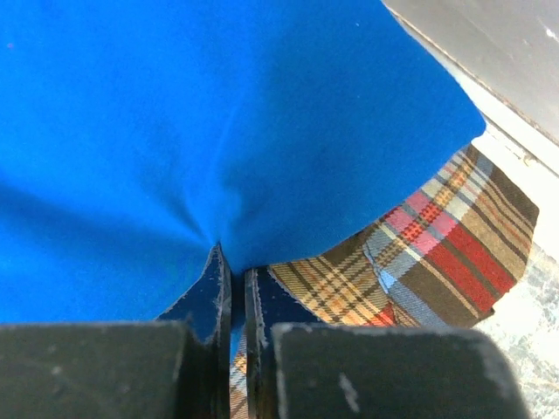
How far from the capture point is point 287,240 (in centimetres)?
13.5

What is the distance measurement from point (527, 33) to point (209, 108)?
0.122m

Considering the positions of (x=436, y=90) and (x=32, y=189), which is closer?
(x=436, y=90)

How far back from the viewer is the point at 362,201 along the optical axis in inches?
5.44

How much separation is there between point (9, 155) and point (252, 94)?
0.115 meters

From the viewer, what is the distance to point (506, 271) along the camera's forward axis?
0.519 ft

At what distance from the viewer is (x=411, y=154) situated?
0.449 ft

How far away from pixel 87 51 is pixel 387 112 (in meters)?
0.116

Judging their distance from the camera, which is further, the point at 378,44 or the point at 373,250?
the point at 373,250

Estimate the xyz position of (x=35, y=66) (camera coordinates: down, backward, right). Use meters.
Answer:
(-0.059, -0.146, -0.101)

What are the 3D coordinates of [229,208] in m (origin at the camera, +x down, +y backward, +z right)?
(0.000, -0.131, -0.018)

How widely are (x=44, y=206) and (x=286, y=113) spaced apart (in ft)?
0.371

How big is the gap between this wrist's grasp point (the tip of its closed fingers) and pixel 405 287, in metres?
0.066

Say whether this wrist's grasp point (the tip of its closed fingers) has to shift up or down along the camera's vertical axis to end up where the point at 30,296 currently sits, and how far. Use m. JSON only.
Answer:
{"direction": "down", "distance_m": 0.021}

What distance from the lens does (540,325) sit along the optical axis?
18.7cm

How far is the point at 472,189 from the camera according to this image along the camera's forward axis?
0.153 m

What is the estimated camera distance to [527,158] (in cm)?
18.4

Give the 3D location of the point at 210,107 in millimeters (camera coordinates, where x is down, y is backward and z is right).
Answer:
(-37, -135, -25)

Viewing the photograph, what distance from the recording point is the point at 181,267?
14.6 centimetres

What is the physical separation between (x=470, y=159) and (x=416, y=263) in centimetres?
4.7

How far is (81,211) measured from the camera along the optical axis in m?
0.154

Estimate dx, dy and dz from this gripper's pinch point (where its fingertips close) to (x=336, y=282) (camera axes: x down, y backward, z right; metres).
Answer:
(0.012, -0.007, 0.038)

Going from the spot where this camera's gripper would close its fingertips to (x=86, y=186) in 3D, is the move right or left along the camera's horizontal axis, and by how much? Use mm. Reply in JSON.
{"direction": "left", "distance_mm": 65}
